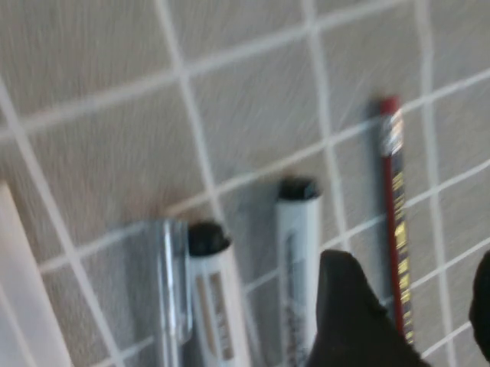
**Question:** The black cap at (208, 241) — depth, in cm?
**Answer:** 16.4 cm

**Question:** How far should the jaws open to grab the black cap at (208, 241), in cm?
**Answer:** 1.4 cm

